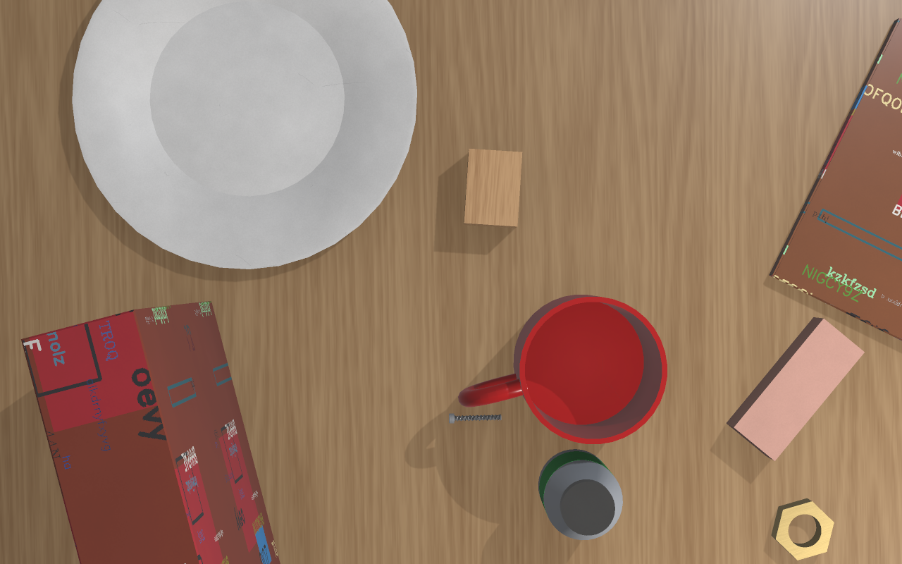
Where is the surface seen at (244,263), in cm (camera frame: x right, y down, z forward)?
(-12.5, -1.1, 117.9)

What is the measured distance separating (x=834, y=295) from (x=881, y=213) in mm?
57

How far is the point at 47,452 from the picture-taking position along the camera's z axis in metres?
1.197

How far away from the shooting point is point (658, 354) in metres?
1.100

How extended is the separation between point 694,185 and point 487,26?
16.1 cm

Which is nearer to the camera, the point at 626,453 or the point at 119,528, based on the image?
the point at 119,528

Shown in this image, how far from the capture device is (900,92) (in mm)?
1183

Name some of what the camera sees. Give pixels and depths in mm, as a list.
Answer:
- block (492,188): 1156 mm

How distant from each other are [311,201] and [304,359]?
9.8 centimetres

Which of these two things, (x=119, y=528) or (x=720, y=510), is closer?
(x=119, y=528)

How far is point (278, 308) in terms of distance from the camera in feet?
3.927

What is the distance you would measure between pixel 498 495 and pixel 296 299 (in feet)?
0.568

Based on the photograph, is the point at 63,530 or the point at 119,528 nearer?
the point at 119,528

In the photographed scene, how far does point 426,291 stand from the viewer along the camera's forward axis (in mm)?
1197

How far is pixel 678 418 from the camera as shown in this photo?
3.929ft

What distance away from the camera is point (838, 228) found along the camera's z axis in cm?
118.3

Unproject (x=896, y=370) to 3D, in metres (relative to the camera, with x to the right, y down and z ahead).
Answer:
(0.274, 0.054, 1.197)

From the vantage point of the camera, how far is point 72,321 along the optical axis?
47.13 inches
